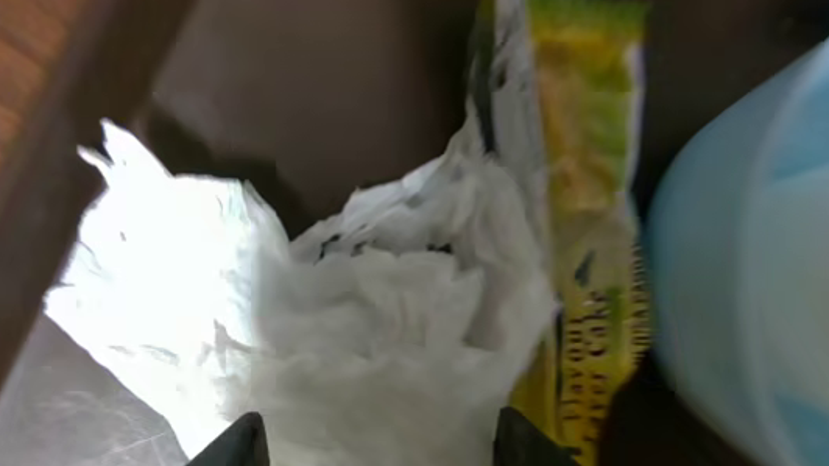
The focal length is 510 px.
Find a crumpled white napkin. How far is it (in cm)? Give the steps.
Pixel: (343, 304)
Edge pixels: (74, 338), (543, 334)
Apparent size = √((543 − 74)² + (338 − 334)²) = 469 px
Actual size ≈ 10.0 cm
Depth = focal length × actual size ÷ apparent size = 510 × 10.0 ÷ 469 = 10.9 cm
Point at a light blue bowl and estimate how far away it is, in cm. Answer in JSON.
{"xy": [772, 259], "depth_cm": 9.6}
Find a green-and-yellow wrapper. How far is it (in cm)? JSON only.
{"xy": [586, 226], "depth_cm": 11.5}
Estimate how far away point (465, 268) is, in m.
0.106
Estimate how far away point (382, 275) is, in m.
0.105
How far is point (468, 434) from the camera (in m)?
0.098
